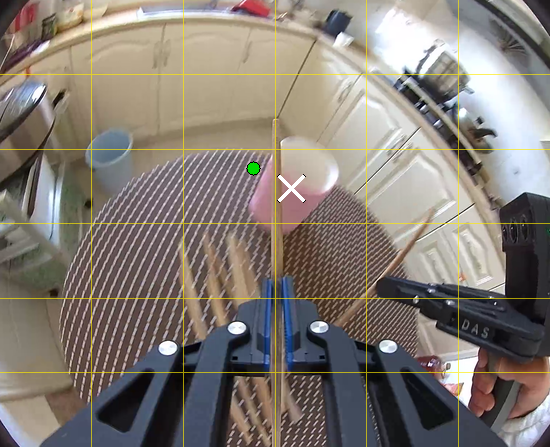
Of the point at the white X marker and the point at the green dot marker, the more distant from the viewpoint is the point at the green dot marker.
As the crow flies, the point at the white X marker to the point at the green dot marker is 6 inches.
